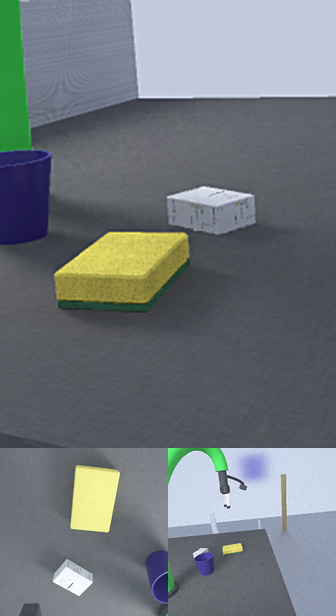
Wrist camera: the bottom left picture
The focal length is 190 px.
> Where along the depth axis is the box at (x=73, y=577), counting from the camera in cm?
40.8 centimeters.
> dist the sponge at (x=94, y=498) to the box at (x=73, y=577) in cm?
Around 18.3 centimeters, point to point.
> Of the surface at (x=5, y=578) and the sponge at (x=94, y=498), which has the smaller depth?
The sponge at (x=94, y=498) is in front.
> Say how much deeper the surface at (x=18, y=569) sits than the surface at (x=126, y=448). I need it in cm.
Looks like 12.0 centimeters.
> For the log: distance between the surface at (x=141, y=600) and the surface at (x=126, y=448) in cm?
About 36.7 centimeters apart.
